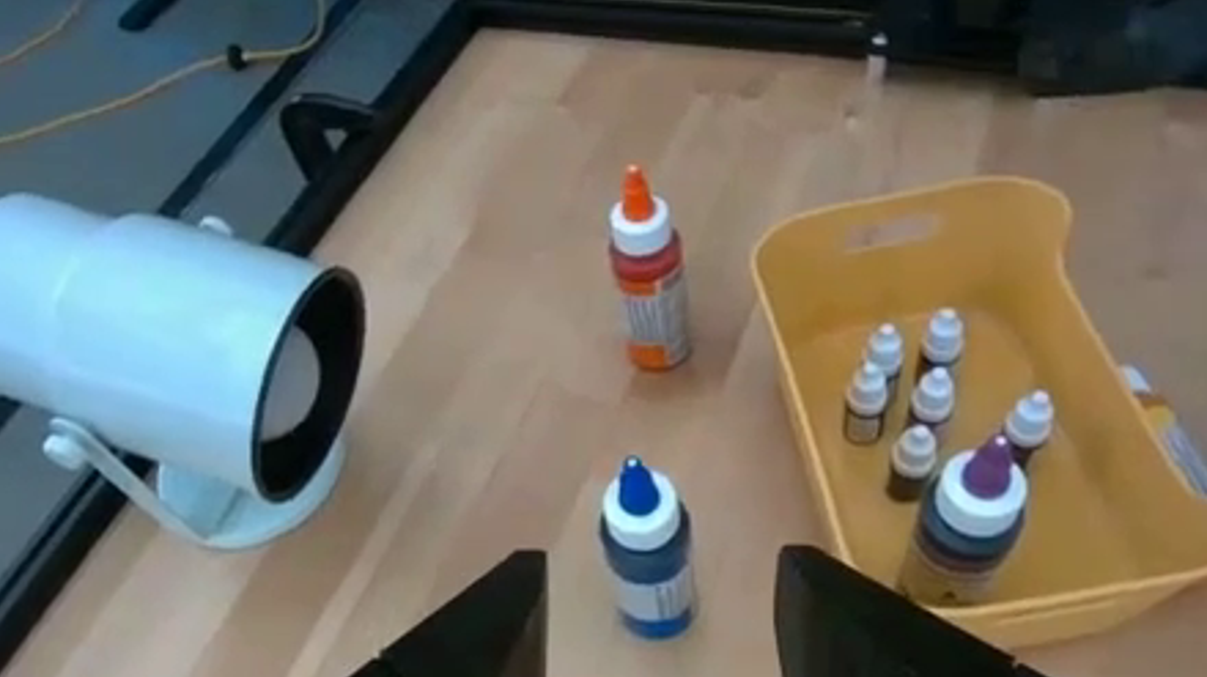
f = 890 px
- Does moving the blue bottle at pixel 643,527 a short way to the left in the image take it farther from the big white cylinder at pixel 119,319?
- no
- Listing the big white cylinder at pixel 119,319 and the orange-red bottle at pixel 643,237 by position from left to right, someone accidentally reversed the order. Which ended up first, the orange-red bottle at pixel 643,237 or the big white cylinder at pixel 119,319?
- the orange-red bottle
- Trimming one side off the image so that the part of the yellow tray at pixel 879,259 is cut out, which side goes, the left or right?
- right
